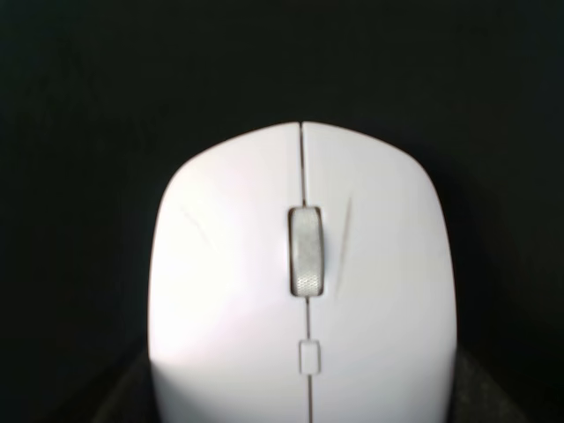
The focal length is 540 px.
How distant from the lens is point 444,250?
0.11 meters

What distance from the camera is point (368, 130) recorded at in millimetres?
119

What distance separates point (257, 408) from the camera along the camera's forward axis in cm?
9.8

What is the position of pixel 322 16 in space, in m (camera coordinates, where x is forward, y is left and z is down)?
(0.111, -0.008, -0.040)

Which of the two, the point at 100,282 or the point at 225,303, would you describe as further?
the point at 100,282

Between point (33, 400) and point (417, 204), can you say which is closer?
point (417, 204)

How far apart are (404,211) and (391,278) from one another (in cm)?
1.4

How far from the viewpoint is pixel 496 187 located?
12.3 centimetres

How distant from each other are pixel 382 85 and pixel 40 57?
73mm

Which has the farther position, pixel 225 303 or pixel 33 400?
pixel 33 400

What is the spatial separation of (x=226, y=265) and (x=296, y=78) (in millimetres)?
43

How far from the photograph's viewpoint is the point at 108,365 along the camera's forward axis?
0.10m

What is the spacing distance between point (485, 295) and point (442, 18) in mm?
66

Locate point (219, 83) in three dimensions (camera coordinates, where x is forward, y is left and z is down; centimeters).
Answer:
(11.6, 1.4, -2.8)

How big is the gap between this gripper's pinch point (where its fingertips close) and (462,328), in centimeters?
4.5

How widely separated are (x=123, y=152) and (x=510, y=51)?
0.09 meters

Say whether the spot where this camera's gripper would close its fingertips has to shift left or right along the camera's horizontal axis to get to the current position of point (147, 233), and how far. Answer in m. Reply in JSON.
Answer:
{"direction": "left", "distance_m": 0.035}

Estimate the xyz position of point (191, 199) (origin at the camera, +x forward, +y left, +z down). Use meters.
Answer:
(0.108, 0.019, -0.003)

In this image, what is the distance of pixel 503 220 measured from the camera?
0.13 metres

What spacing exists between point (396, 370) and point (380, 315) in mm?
10

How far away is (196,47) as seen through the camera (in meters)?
0.11

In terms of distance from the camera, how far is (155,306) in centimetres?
10.5

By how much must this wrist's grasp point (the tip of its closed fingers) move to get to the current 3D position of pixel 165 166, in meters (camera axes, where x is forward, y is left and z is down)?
(0.003, 0.030, -0.040)

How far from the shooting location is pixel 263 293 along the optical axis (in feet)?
0.33
